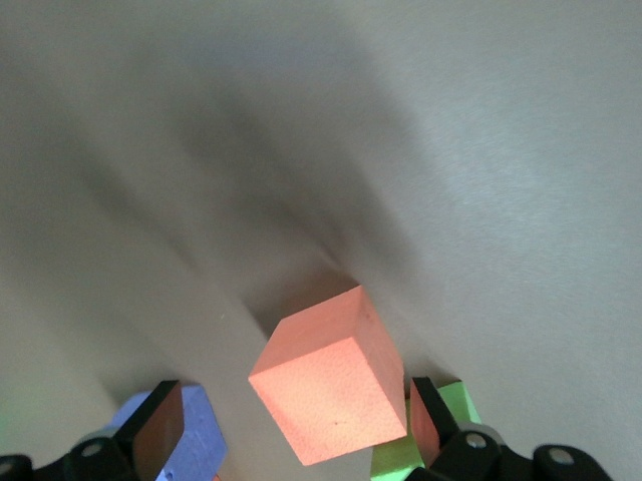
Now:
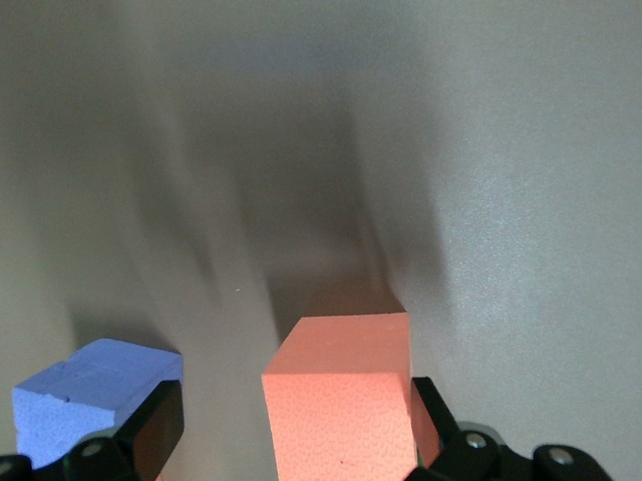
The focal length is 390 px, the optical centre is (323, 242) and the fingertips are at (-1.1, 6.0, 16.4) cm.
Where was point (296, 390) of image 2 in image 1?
[278, 380]
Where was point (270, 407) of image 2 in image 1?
[265, 401]
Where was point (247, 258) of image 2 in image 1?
[219, 286]
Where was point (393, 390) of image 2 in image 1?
[350, 352]
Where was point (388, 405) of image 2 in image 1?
[350, 365]
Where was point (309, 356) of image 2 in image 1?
[283, 349]
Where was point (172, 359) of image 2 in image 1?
[193, 391]
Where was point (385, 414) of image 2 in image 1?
[351, 374]
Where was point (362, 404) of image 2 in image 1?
[331, 373]
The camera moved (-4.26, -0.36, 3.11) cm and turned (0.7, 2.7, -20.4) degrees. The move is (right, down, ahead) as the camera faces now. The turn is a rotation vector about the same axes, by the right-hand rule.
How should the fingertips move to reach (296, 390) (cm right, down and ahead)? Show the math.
In image 1: (278, 380)
Lens distortion: small
Corrected for the turn = (278, 380) rotated by (-0.7, -2.7, 20.4) degrees = (213, 359)
Parallax in x = 213 - 296 = -83 px
Pixels from centre = 213 - 323 = -110 px
Depth = (focal length × move right - pixels from centre × move ahead) / parallax = (390 × (-4.26) - (-110) × 3.11) / (-83) = (-1661.4 - (-342.1)) / (-83) = -1319.3 / (-83) = 15.9 cm
Right of the camera = (x - centre x) × depth / focal length = (296 - 323) × 15.9 / 390 = -1.1 cm
Down from the camera = (y - centre y) × depth / focal length = (390 - 242) × 15.9 / 390 = 6.0 cm
From the fingertips = (right, down, depth) - fingertips = (-1.1, 6.0, 15.9) - (-1.1, 6.0, 16.4) = (0.0, 0.0, -0.5) cm
Between the fingers? yes
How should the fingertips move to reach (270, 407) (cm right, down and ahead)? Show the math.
In image 1: (265, 401)
Lens distortion: small
Corrected for the turn = (265, 401) rotated by (-0.7, -2.7, 20.4) degrees = (192, 374)
Parallax in x = 192 - 270 = -78 px
Pixels from centre = 192 - 323 = -131 px
Depth = (focal length × move right - pixels from centre × move ahead) / parallax = (390 × (-4.26) - (-131) × 3.11) / (-78) = (-1661.4 - (-407.41)) / (-78) = -1253.99 / (-78) = 16.1 cm
Right of the camera = (x - centre x) × depth / focal length = (270 - 323) × 16.1 / 390 = -2.2 cm
Down from the camera = (y - centre y) × depth / focal length = (407 - 242) × 16.1 / 390 = 6.8 cm
From the fingertips = (right, down, depth) - fingertips = (-2.2, 6.8, 16.1) - (-1.1, 6.0, 16.4) = (-1.1, 0.8, -0.3) cm
Between the fingers? yes
